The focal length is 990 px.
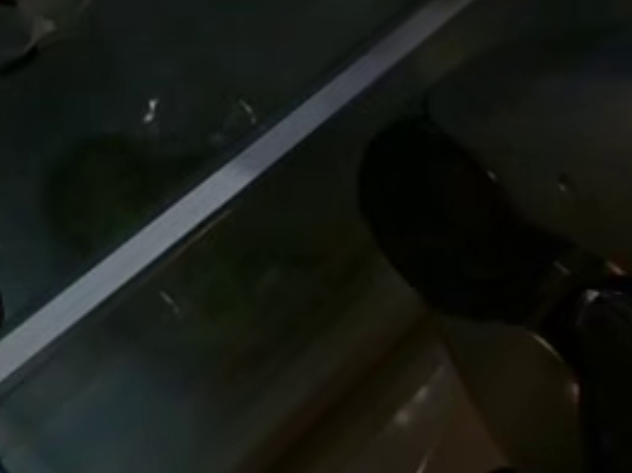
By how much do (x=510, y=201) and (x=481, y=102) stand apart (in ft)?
0.123

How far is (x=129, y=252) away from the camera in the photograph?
15.02 inches

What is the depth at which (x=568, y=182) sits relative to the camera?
0.325 meters

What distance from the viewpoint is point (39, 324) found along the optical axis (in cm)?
36.2

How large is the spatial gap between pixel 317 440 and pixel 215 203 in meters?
0.269

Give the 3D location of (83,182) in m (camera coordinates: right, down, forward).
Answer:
(-0.128, -0.030, 0.526)

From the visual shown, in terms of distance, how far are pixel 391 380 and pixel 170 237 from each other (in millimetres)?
302

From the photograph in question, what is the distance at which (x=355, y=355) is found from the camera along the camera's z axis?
596 mm

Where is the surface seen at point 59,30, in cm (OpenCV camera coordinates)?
(-10.4, -8.4, 38.5)

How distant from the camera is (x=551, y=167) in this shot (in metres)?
0.329

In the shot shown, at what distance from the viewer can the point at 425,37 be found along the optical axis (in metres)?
0.433

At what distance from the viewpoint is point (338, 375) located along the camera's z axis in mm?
587

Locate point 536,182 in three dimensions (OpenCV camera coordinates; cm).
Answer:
(7.5, -1.9, 34.0)

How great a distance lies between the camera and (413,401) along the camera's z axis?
0.649m

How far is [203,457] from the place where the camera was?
0.525 meters
